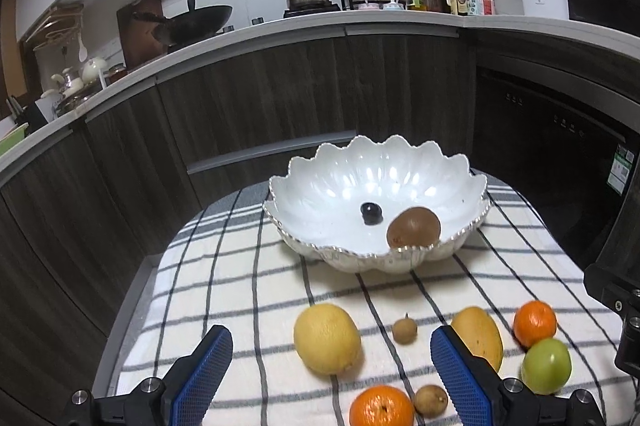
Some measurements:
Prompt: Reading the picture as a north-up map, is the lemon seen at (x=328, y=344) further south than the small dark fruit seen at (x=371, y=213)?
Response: yes

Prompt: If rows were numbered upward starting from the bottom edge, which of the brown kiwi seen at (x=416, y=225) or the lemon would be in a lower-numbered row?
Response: the lemon

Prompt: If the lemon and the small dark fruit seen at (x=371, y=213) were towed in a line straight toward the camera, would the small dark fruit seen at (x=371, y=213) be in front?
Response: no

